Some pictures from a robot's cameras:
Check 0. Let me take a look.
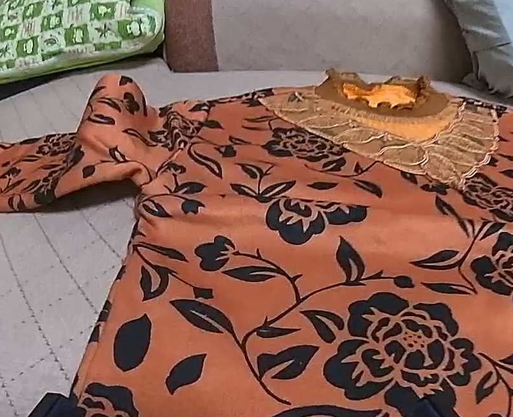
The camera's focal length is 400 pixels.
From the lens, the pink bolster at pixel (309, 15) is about 63 centimetres away.
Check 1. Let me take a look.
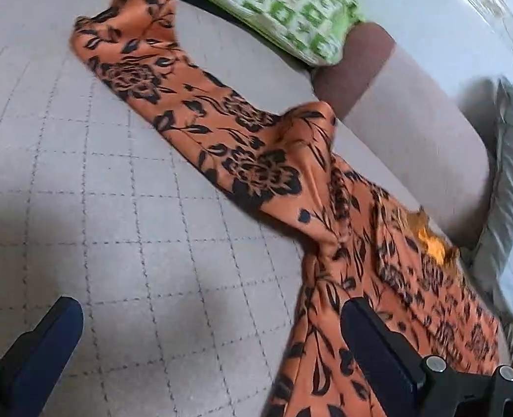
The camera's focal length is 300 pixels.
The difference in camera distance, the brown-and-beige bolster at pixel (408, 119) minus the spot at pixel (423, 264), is 19 centimetres.
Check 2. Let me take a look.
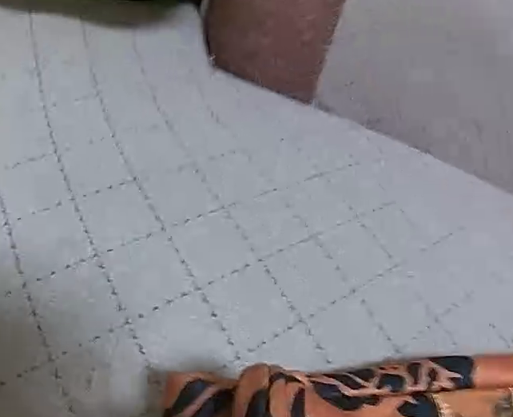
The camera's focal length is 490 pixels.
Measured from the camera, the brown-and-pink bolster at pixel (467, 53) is 32 centimetres away.
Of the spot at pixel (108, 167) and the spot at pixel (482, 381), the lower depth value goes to the spot at pixel (482, 381).
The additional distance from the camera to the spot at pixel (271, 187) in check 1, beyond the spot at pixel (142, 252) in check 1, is 7 centimetres.
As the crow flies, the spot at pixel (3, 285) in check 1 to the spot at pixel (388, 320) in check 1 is 32 centimetres.
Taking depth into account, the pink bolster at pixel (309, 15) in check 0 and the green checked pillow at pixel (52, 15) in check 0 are 45 centimetres apart.
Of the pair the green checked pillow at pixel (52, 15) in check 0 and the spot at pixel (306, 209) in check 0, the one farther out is the green checked pillow at pixel (52, 15) in check 0.
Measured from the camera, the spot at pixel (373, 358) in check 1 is 9 centimetres away.
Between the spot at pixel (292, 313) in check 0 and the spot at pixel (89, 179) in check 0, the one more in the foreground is the spot at pixel (292, 313) in check 0.
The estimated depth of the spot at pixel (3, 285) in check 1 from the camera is 11 centimetres.
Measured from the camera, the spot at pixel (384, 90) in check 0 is 49 centimetres away.
